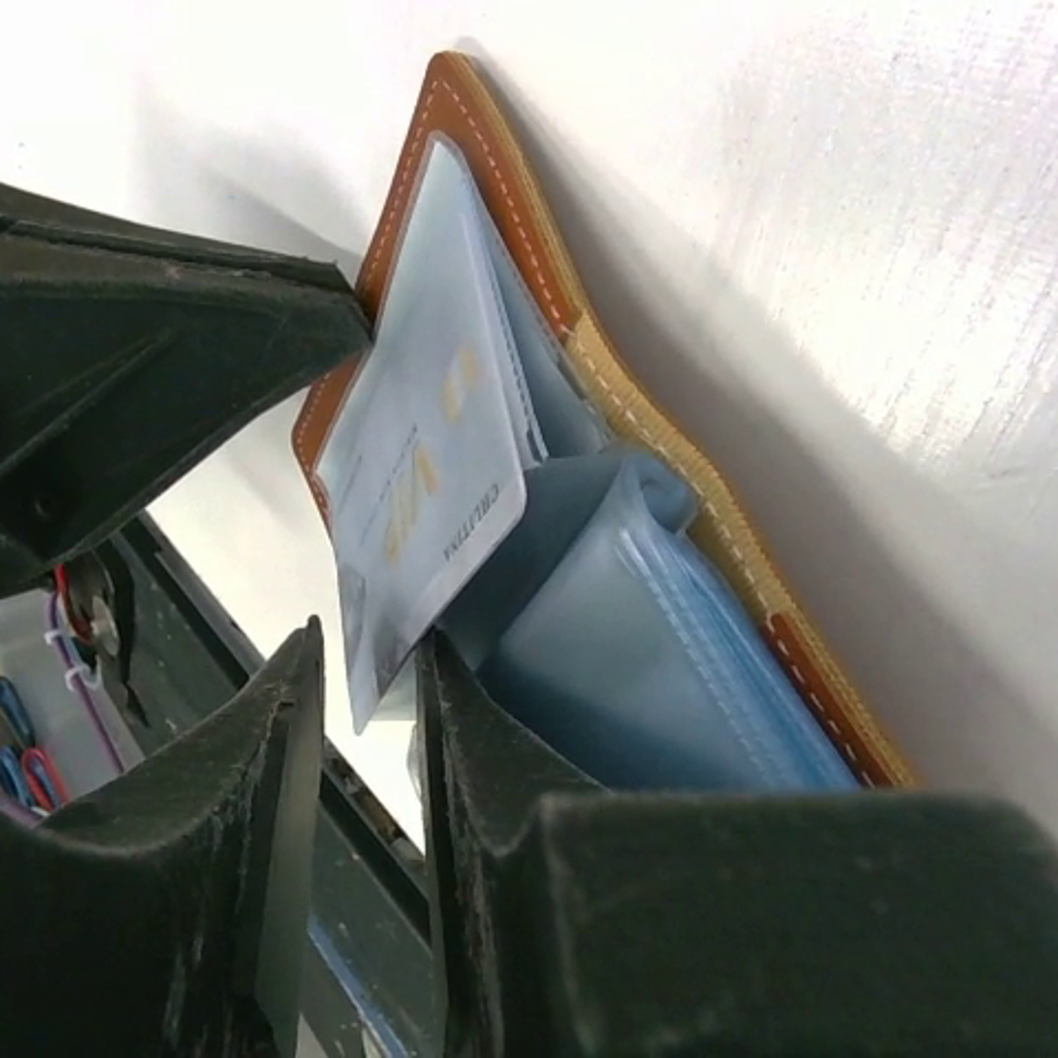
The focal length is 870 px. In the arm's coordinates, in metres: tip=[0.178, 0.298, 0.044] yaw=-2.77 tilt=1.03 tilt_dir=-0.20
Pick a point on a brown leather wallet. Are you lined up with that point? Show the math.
Brown leather wallet: pixel (459, 111)
Spot straight below the gripper: (383, 643)
Gap right in the image ≈ -0.004 m
Gap up in the image ≈ 0.084 m
Image right, in the arm's axes = (cos(yaw), sin(yaw)) = (cos(-2.77), sin(-2.77)) = (-0.932, -0.363)
Image up, in the arm's axes = (-sin(yaw), cos(yaw)) = (0.363, -0.932)
Move = gap right * image right + gap up * image up = -0.004 * (-0.932, -0.363) + 0.084 * (0.363, -0.932) = (0.034, -0.077) m
New position = tip + move = (0.178, 0.298) + (0.034, -0.077) = (0.212, 0.221) m
Distance to move = sqrt(0.034^2 + (-0.077)^2) = 0.084 m
Lined up (within 0.02 m)? 0.084 >= 0.02, so no
